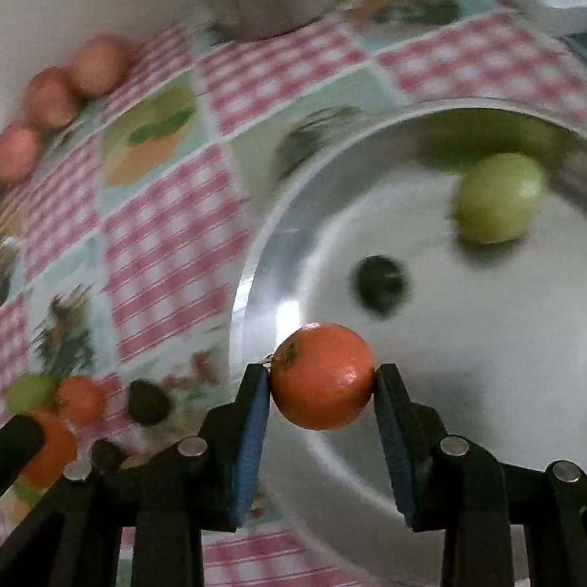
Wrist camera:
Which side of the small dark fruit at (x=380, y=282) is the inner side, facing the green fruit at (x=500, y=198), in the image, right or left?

right

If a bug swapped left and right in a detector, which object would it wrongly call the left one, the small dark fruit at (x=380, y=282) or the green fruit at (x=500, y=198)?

the green fruit

